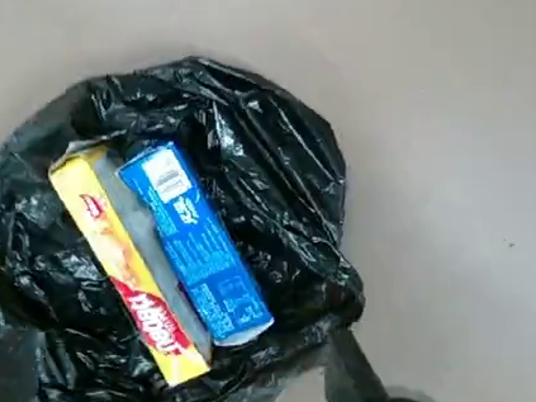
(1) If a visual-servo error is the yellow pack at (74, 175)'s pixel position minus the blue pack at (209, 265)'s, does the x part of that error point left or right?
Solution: left
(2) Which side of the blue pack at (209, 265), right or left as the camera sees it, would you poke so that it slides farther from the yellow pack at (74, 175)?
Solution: left
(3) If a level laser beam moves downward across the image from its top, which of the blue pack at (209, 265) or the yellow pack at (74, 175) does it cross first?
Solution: the yellow pack
